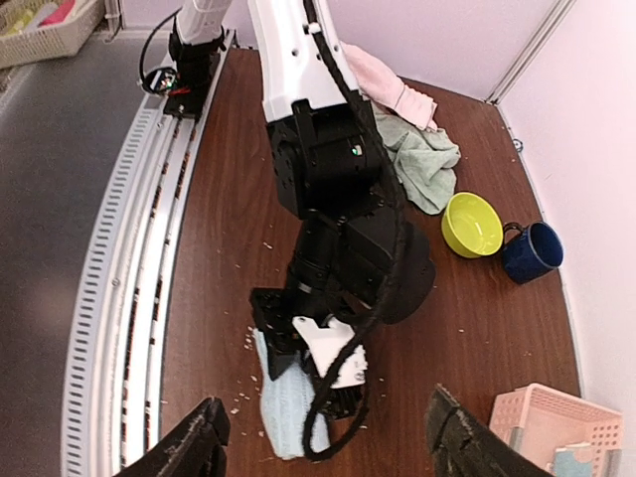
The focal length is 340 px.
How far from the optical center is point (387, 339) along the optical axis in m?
0.43

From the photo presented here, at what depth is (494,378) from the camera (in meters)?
0.44

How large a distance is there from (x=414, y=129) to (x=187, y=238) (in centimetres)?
43.3

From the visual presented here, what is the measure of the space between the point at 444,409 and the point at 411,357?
38.2 centimetres

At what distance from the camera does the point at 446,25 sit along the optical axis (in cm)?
66.3

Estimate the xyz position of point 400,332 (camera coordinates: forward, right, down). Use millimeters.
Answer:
(444, 107, 132)

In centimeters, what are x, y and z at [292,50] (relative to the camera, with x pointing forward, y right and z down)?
(21.0, -2.1, -13.0)

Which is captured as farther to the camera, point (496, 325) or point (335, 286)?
point (496, 325)

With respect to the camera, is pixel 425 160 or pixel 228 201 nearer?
pixel 228 201

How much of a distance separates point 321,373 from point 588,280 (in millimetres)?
596

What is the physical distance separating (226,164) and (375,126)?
31.5 centimetres

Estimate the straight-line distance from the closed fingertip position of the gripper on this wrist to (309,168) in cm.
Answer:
17.0

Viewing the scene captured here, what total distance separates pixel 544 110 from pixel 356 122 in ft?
2.33

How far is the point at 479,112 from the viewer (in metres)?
0.75

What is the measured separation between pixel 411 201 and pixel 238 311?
33.1 cm

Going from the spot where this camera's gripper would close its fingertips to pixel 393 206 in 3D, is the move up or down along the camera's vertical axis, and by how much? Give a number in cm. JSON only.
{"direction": "up", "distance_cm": 7.7}

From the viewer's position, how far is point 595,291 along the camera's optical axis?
19.98 inches

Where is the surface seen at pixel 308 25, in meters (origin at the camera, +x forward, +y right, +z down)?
(0.209, -0.010, -0.151)

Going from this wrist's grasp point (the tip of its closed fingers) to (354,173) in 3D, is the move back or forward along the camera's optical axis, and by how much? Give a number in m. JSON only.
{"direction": "forward", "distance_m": 0.156}

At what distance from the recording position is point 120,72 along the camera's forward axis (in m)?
0.54

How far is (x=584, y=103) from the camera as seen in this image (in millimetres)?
543

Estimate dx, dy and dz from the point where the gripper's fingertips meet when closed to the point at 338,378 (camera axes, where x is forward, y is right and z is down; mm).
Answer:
(161, 11, 58)

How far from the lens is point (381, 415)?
1.263 feet

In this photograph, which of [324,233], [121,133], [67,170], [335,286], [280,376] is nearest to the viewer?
[324,233]

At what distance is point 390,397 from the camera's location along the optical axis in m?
0.40

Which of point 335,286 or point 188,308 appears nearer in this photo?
point 335,286

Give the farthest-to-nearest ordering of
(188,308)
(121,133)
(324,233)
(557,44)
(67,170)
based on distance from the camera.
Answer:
(557,44) → (121,133) → (67,170) → (188,308) → (324,233)
